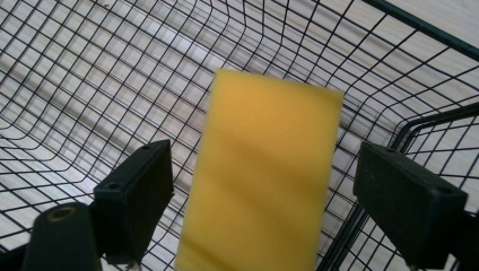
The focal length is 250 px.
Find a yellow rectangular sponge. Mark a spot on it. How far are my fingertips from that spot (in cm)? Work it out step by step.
Where the fingertips would meet: pixel (258, 149), depth ≈ 11.2 cm
Yellow rectangular sponge: pixel (253, 216), depth ≈ 12.1 cm
Forward = object depth − fingertip depth = 12.1 − 11.2 = 0.9 cm
Right of the fingertips ≈ -0.2 cm
Down from the fingertips ≈ 3.3 cm
Total distance = √(forward² + right² + down²) = √(0.9² + (-0.2)² + 3.3²) = 3.4 cm
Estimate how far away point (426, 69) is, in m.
0.158
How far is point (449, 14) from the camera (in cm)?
16.5
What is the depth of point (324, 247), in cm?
15.3
